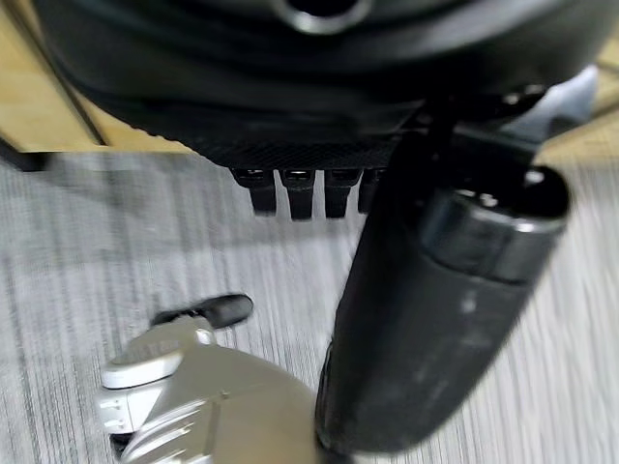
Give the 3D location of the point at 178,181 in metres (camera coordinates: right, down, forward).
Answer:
(-0.313, -0.136, 0.626)

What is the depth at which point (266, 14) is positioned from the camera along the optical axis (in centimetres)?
4.0

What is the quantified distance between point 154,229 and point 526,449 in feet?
4.282

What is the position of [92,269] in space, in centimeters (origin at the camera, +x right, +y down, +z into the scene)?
(-44.5, 4.6, 56.0)

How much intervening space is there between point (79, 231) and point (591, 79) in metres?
0.721

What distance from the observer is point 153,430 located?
0.173 metres

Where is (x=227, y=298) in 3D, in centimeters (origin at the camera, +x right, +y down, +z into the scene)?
(-20.4, 11.2, 61.5)

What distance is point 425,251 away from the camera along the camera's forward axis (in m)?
0.049

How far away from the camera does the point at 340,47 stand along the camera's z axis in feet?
0.142

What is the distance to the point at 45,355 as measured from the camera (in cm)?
52.3

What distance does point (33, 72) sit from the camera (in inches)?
11.33

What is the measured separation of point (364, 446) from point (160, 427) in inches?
5.87

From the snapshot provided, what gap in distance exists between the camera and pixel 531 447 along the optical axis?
993 mm

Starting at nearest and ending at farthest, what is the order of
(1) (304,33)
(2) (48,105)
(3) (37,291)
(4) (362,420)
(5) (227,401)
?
(1) (304,33), (4) (362,420), (5) (227,401), (2) (48,105), (3) (37,291)

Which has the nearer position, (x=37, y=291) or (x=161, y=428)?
(x=161, y=428)

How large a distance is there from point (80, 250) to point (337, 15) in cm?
69.5

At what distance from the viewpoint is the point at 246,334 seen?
0.645 metres

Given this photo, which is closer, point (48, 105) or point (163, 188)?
point (48, 105)

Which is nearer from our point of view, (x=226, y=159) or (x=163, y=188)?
(x=226, y=159)

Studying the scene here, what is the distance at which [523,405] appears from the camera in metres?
0.997

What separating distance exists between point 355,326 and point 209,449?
126 millimetres

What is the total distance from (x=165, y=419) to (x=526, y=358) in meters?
1.204

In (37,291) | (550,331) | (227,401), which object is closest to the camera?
(227,401)
